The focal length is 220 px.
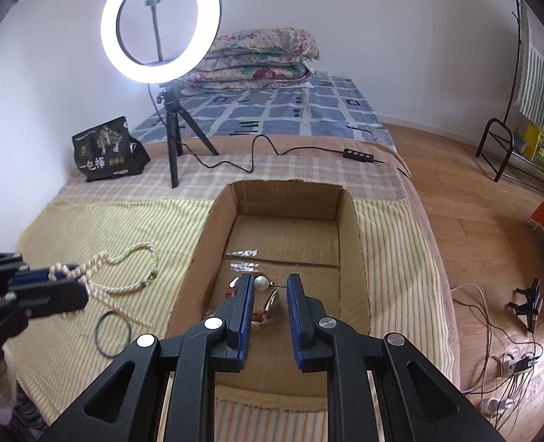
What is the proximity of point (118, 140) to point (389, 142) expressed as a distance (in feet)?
2.333

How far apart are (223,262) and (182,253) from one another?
67mm

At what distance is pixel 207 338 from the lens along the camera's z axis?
6.9 cm

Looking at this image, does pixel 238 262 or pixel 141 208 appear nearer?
pixel 238 262

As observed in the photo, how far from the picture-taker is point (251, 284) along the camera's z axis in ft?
0.362

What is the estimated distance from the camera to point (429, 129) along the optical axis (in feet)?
4.344

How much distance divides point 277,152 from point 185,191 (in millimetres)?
215

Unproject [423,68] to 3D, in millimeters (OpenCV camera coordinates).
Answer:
(1045, -1053, 1009)

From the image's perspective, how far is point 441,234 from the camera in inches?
27.23

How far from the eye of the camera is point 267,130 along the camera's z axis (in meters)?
0.596

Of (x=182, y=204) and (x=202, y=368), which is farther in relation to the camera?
(x=182, y=204)

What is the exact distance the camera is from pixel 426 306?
218 mm

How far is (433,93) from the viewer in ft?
3.643

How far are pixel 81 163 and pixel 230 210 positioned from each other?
1.657ft

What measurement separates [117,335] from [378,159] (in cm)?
57.2

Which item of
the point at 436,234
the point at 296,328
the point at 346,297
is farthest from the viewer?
the point at 436,234

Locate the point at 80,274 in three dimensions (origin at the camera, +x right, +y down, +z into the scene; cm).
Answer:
(-10.4, 2.9, 8.6)

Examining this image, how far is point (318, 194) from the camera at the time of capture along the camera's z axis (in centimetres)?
29.9

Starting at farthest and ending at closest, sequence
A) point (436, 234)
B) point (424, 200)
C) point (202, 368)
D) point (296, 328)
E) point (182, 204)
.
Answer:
point (424, 200)
point (436, 234)
point (182, 204)
point (296, 328)
point (202, 368)

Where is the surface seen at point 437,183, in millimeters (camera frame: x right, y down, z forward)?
(839, -194, 903)

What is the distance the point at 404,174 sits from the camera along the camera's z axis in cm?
42.8

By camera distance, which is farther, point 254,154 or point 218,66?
point 218,66

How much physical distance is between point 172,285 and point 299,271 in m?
0.166
